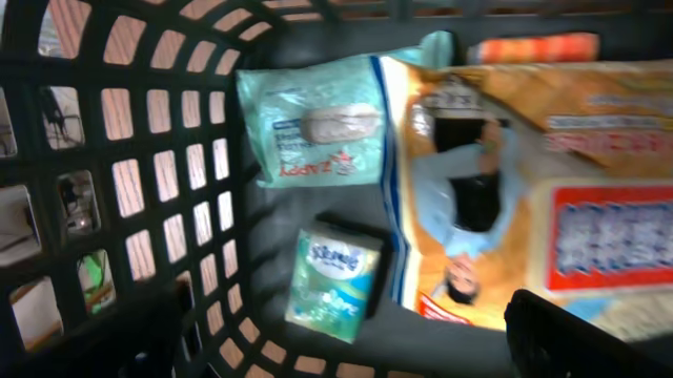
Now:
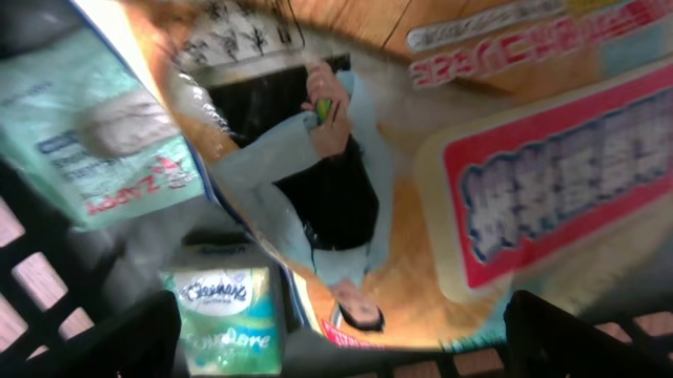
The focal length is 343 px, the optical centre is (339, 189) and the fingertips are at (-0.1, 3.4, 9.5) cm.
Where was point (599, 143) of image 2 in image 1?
[666, 221]
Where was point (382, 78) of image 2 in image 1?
[526, 137]
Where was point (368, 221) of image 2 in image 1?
[492, 220]
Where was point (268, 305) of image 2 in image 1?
[368, 281]
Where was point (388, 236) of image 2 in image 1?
[503, 232]
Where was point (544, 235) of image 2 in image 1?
[610, 272]
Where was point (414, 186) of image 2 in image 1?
[528, 205]
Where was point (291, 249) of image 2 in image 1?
[438, 223]
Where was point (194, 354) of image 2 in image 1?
[296, 301]
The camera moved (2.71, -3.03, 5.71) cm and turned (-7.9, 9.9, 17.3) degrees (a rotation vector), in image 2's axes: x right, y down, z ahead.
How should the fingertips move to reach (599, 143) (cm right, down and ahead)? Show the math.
In image 1: (666, 221)
Lens distortion: small
With the camera's turn undone = (666, 221) rotated by (7.9, -9.9, -17.3) degrees = (561, 94)
Shift in y = 94 - 143 = -49 px
Pixels from centre = 94 - 189 = -95 px
Depth = (focal length * move down - pixels from centre * move ahead) / shift = (343 * (-3.03) - (-95) * 5.71) / (-49) = (-1039.29 - (-542.45)) / (-49) = -496.84 / (-49) = 10.1 cm
Right of the camera = (x - centre x) * depth / focal length = (599 - 339) * 10.1 / 343 = 7.7 cm
Down from the camera = (y - centre y) * depth / focal length = (143 - 189) * 10.1 / 343 = -1.4 cm
Offset = (right, down, depth) - fingertips = (7.7, -1.4, 10.1) - (-0.1, 3.4, 9.5) = (7.8, -4.8, 0.6) cm
Between the fingers? no
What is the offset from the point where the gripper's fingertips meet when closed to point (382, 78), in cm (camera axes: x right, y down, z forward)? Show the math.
In image 1: (526, 137)
Lens distortion: small
With the camera's turn undone = (526, 137) rotated by (7.9, -9.9, -17.3) degrees = (432, 50)
Shift in x = 432 - 382 = 50 px
Pixels from centre = 432 - 339 = 93 px
Depth = (focal length * move right - pixels from centre * move ahead) / shift = (343 * 2.71 - 93 * 5.71) / 50 = (929.53 - 531.03) / 50 = 398.5 / 50 = 8.0 cm
Right of the camera = (x - centre x) * depth / focal length = (382 - 339) * 8.0 / 343 = 1.0 cm
Down from the camera = (y - centre y) * depth / focal length = (78 - 189) * 8.0 / 343 = -2.6 cm
Offset = (right, down, depth) - fingertips = (1.0, -2.6, 8.0) - (-0.1, 3.4, 9.5) = (1.1, -6.0, -1.5) cm
Between the fingers? no
